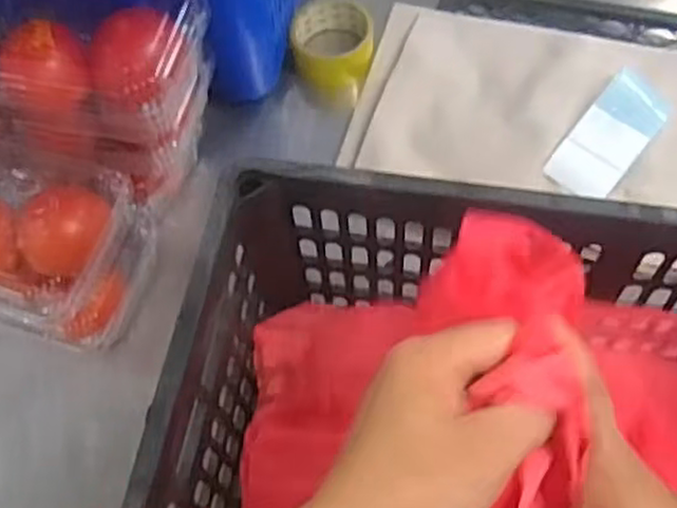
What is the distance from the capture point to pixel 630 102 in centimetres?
69.6

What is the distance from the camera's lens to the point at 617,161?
2.222 ft

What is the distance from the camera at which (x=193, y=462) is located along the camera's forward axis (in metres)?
0.450

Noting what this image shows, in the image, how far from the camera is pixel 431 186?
0.459 m

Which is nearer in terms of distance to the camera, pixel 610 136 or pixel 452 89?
pixel 610 136

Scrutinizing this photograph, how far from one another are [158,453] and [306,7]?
55.7 cm

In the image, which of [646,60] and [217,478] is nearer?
[217,478]

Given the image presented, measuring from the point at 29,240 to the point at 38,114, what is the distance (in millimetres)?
113

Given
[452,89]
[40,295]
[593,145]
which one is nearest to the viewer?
[40,295]

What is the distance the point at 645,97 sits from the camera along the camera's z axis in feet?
2.285

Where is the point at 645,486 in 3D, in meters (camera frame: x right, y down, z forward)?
(0.125, 0.094, 0.302)

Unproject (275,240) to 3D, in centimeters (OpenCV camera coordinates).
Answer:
(-4.4, -1.0, 52.3)

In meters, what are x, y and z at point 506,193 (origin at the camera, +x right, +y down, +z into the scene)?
(0.102, -0.036, 0.450)

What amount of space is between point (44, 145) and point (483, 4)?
48.8cm

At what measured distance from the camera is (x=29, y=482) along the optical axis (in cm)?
62.3

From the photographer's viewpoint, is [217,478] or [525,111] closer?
[217,478]

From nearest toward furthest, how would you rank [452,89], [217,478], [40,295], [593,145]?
[217,478] < [40,295] < [593,145] < [452,89]

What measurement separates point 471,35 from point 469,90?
0.082 meters

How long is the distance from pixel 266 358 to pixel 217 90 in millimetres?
297

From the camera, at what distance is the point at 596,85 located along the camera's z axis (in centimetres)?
71.7

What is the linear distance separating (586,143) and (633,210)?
10.34 inches

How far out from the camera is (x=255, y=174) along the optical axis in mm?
472

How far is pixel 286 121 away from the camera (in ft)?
2.713
